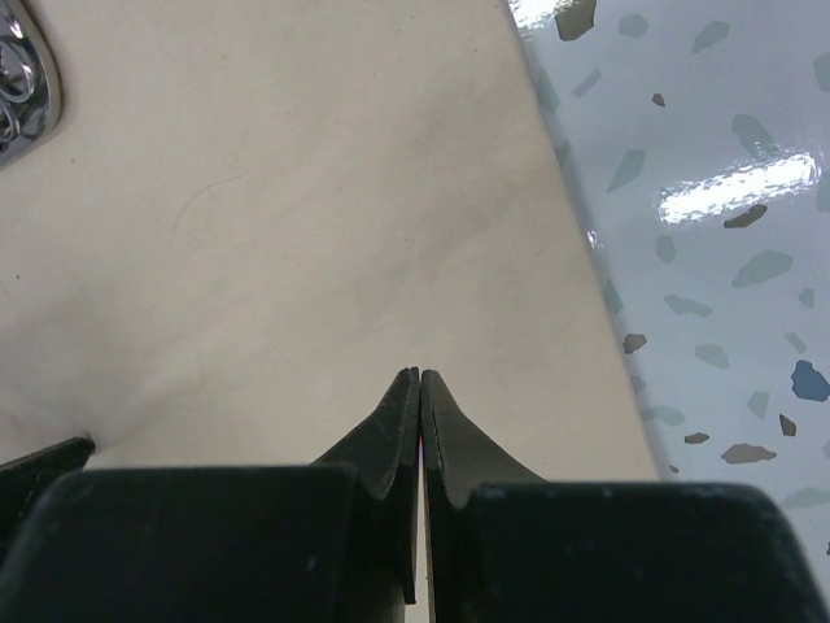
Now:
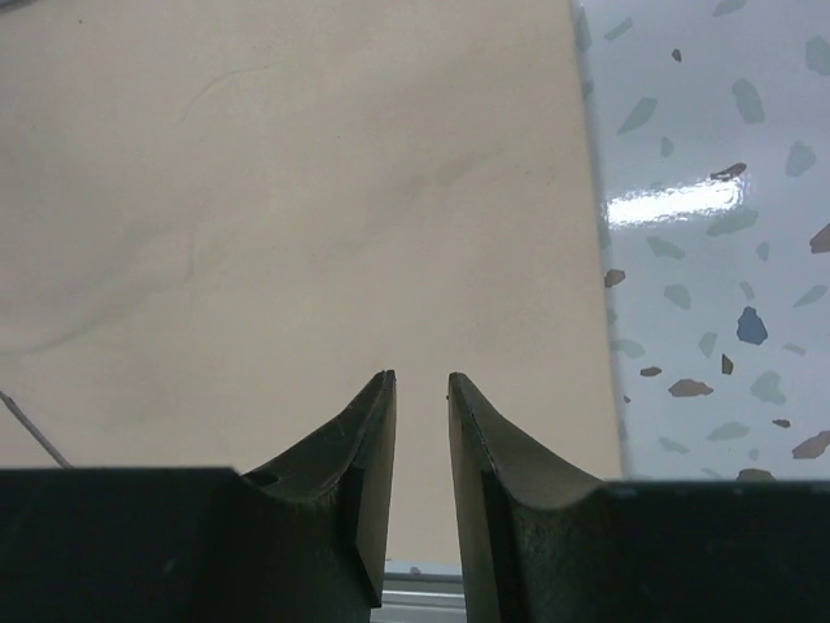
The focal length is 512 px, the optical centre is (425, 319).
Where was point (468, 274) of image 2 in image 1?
[474, 353]
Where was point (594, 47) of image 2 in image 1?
[563, 106]
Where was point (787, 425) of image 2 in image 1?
out of view
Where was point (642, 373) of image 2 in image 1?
[687, 440]
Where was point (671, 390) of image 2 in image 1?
[724, 456]
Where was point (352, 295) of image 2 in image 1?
[361, 383]
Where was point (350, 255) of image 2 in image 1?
[352, 345]
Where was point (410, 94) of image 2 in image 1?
[379, 182]
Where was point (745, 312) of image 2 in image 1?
[798, 366]
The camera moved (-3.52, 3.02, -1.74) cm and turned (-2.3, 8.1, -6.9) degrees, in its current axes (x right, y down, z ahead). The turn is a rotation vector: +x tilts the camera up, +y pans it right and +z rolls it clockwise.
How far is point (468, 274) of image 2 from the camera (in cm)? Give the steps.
Same point in image 1: (474, 353)
Lens distortion: small
Without the rotation = (474, 353) rotated by (2.3, -8.1, 6.9) degrees = (398, 334)
Parallax in x = 398 - 468 = -70 px
Pixels from centre = 398 - 425 = -27 px
Depth = (focal length * move right - pixels from centre * move ahead) / parallax = (512 * (-3.52) - (-27) * (-1.74)) / (-70) = (-1802.24 - 46.98) / (-70) = -1849.22 / (-70) = 26.4 cm
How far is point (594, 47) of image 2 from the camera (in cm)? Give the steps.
Same point in image 1: (563, 106)
Lens distortion: small
Without the rotation = (563, 106) rotated by (2.3, -8.1, 6.9) degrees = (515, 102)
Parallax in x = 515 - 594 = -79 px
Pixels from centre = 515 - 425 = 90 px
Depth = (focal length * move right - pixels from centre * move ahead) / parallax = (512 * (-3.52) - 90 * (-1.74)) / (-79) = (-1802.24 - (-156.6)) / (-79) = -1645.64 / (-79) = 20.8 cm
